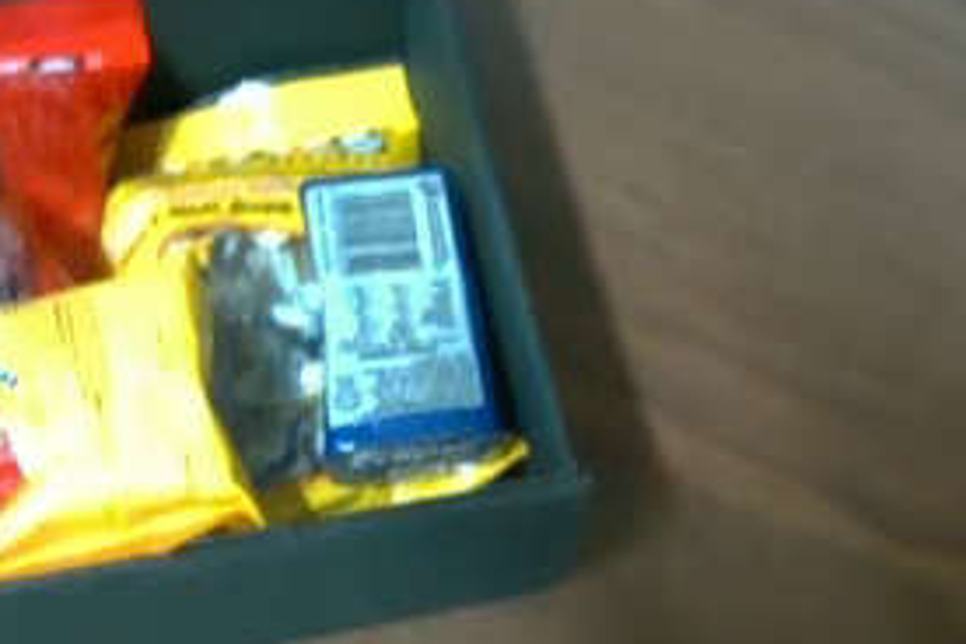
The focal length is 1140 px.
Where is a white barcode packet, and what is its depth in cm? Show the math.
Pixel: (411, 414)
Edges: (326, 332), (479, 315)
Size in pixels = sqrt((479 - 326)**2 + (332 - 315)**2) = 154 px
True size ~ 3.5 cm
Depth = focal length * true size / size in pixels = 1140 * 3.5 / 154 = 25.9 cm
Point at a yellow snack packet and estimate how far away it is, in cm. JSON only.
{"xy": [309, 124], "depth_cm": 34.2}
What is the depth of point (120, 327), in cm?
24.0
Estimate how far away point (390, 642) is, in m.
0.29
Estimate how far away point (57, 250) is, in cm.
29.4
